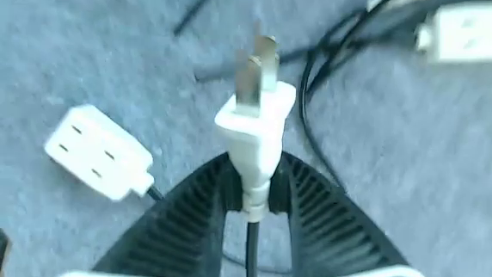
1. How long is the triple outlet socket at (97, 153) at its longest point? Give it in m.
approximately 0.058 metres
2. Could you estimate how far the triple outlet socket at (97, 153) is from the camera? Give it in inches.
approximately 8.1 inches
